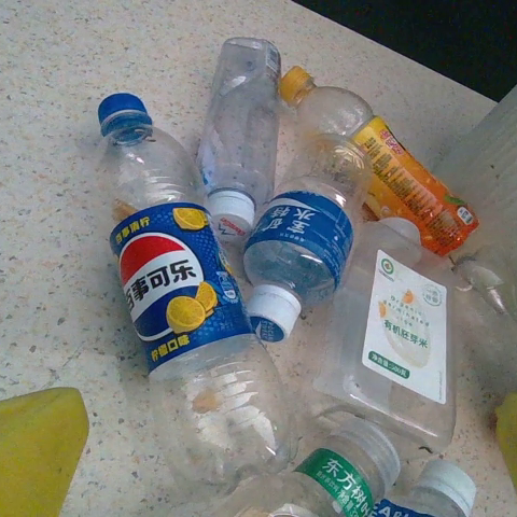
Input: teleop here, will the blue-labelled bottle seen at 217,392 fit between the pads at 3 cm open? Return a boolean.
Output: False
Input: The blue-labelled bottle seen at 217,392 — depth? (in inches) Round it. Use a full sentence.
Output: In camera coordinates, the blue-labelled bottle seen at 217,392 has a depth of 7 in.
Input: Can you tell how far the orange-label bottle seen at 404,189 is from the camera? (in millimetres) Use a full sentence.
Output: The depth of the orange-label bottle seen at 404,189 is 341 mm.
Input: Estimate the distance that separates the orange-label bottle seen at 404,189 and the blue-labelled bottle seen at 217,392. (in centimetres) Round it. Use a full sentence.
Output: The segment joining the orange-label bottle seen at 404,189 and the blue-labelled bottle seen at 217,392 has a length of 23 cm.
